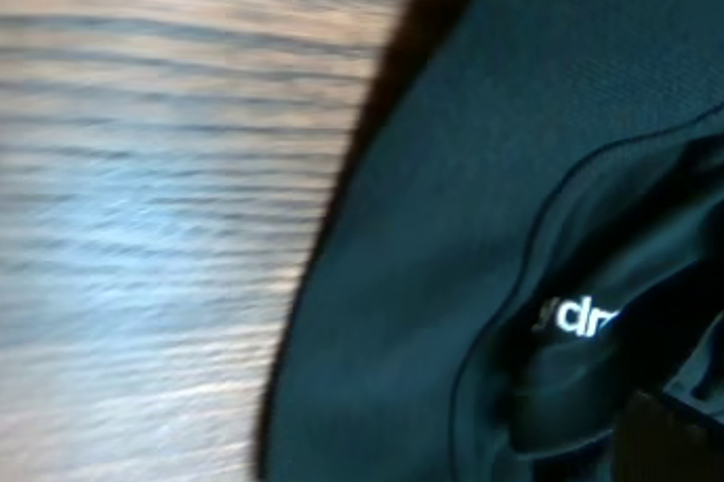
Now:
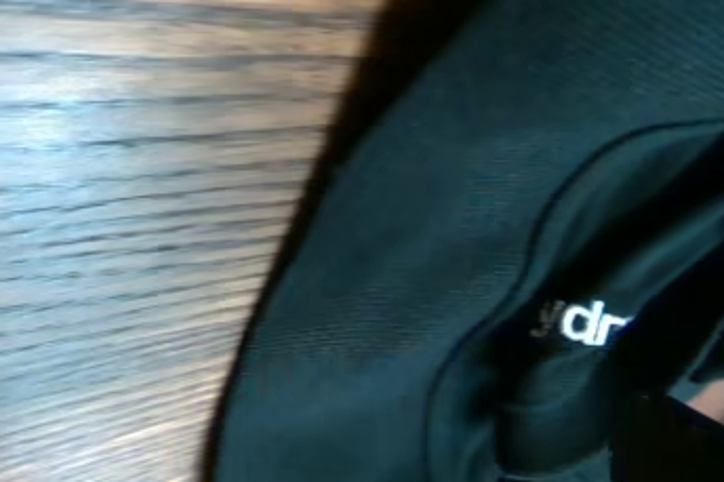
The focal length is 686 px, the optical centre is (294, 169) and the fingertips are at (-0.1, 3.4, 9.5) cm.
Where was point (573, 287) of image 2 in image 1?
[566, 286]
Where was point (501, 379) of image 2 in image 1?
[512, 377]
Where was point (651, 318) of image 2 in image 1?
[639, 318]
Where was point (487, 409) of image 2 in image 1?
[505, 411]
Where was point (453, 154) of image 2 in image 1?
[449, 163]
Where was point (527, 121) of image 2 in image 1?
[504, 133]
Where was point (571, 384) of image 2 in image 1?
[569, 373]
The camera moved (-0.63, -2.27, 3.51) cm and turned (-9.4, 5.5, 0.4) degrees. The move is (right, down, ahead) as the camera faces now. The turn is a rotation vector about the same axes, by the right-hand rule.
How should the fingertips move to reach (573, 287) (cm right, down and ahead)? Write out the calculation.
Same point in image 1: (566, 286)
Lens distortion: small
Corrected for the turn = (566, 286) rotated by (9.4, -5.5, -0.4) degrees = (490, 169)
Parallax in y = 169 - 287 = -118 px
Pixels from centre = 169 - 169 = 0 px
Depth = (focal length * move down - pixels from centre * move ahead) / parallax = (686 * (-2.27) - 0 * 3.51) / (-118) = (-1557.22 - 0) / (-118) = -1557.22 / (-118) = 13.2 cm
Right of the camera = (x - centre x) * depth / focal length = (573 - 294) * 13.2 / 686 = 5.4 cm
Down from the camera = (y - centre y) * depth / focal length = (287 - 169) * 13.2 / 686 = 2.3 cm
Offset = (right, down, depth) - fingertips = (5.4, 2.3, 13.2) - (-0.1, 3.4, 9.5) = (5.5, -1.1, 3.7) cm
Is that point where the fingertips would close? no
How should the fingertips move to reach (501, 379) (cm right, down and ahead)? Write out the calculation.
Same point in image 1: (512, 377)
Lens distortion: small
Corrected for the turn = (512, 377) rotated by (9.4, -5.5, -0.4) degrees = (436, 254)
Parallax in y = 254 - 379 = -125 px
Pixels from centre = 254 - 169 = 85 px
Depth = (focal length * move down - pixels from centre * move ahead) / parallax = (686 * (-2.27) - 85 * 3.51) / (-125) = (-1557.22 - 298.35) / (-125) = -1855.57 / (-125) = 14.8 cm
Right of the camera = (x - centre x) * depth / focal length = (501 - 294) * 14.8 / 686 = 4.5 cm
Down from the camera = (y - centre y) * depth / focal length = (379 - 169) * 14.8 / 686 = 4.5 cm
Offset = (right, down, depth) - fingertips = (4.5, 4.5, 14.8) - (-0.1, 3.4, 9.5) = (4.6, 1.1, 5.3) cm
Is that point where the fingertips would close? no
